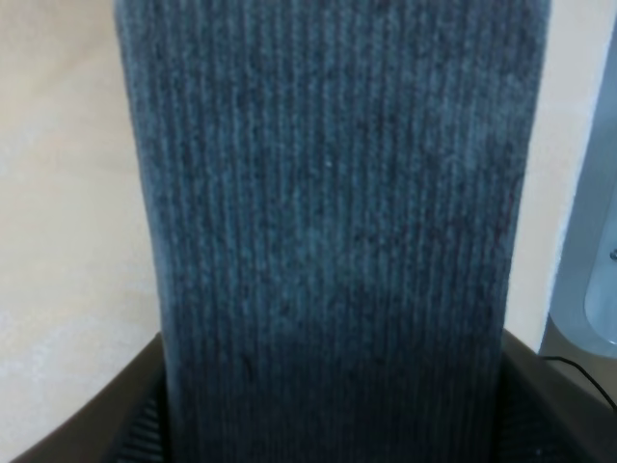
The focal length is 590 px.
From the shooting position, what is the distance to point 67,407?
1.209ft

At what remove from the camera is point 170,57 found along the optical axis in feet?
0.269

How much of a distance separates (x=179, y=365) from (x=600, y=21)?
0.293 metres

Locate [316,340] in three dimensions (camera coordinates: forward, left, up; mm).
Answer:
(96, -1, -18)

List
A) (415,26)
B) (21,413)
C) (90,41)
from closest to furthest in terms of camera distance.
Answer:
(415,26) → (90,41) → (21,413)

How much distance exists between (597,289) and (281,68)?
19.07 inches

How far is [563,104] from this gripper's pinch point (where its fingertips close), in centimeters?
24.8

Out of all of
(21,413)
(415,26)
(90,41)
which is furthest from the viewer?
(21,413)

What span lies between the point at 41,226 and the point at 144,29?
294 millimetres

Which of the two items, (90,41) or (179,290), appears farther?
(90,41)

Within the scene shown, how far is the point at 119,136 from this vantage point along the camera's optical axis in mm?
327

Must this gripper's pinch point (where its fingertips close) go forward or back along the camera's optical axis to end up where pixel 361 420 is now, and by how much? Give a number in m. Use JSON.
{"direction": "back", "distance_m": 0.020}

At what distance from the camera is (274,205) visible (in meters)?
0.089

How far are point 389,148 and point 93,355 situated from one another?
0.320 m

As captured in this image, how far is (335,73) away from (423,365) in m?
0.049

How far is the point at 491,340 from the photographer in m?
0.095

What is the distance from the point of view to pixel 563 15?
29.9cm

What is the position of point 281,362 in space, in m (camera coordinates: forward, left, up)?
(0.097, 0.005, -0.021)

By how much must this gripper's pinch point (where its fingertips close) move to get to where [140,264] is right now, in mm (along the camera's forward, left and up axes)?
(224, 103, 9)

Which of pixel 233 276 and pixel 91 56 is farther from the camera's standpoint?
pixel 91 56

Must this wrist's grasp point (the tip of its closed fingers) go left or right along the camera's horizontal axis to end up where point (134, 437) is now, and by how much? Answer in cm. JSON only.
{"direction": "left", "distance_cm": 2.8}

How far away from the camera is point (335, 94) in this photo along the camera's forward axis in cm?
8.5

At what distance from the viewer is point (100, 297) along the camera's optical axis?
1.150ft

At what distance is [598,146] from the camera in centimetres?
45.6

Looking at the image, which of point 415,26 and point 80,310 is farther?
point 80,310

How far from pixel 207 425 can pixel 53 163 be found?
27.7 centimetres

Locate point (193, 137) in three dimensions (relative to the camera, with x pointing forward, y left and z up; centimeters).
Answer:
(8.5, 1.7, 1.4)
